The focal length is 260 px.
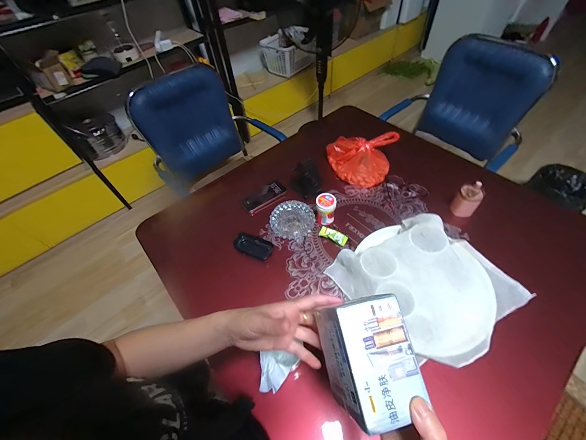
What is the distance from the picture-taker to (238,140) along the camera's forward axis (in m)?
1.368

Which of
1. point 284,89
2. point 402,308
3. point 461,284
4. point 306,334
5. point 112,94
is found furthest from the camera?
point 284,89

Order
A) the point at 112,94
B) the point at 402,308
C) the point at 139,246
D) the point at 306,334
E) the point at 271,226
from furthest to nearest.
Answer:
the point at 139,246, the point at 112,94, the point at 271,226, the point at 402,308, the point at 306,334

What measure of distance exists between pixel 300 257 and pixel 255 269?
12.7 cm

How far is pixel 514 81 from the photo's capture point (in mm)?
1050

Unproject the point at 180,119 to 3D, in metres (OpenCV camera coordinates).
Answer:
(-0.496, -0.441, 1.128)

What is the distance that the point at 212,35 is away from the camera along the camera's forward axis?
1649 mm

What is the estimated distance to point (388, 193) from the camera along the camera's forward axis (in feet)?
2.632

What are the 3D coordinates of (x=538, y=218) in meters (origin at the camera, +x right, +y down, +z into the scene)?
(0.676, -0.004, 0.704)

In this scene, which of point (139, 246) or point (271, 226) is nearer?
point (271, 226)

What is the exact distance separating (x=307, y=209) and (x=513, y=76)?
1054 millimetres

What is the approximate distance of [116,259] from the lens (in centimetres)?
160.9

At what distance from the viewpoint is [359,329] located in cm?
23.2

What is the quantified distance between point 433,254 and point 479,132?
3.239ft

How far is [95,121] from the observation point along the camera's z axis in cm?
147.1

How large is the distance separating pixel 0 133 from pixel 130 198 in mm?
669

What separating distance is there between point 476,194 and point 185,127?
1.141m

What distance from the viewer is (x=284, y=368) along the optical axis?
460 mm

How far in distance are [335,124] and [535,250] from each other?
744 millimetres

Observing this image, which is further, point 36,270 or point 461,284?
point 36,270

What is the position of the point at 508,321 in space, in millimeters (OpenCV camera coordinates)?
(506, 236, 600)

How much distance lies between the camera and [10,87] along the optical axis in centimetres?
116.1

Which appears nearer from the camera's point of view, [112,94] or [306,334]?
[306,334]
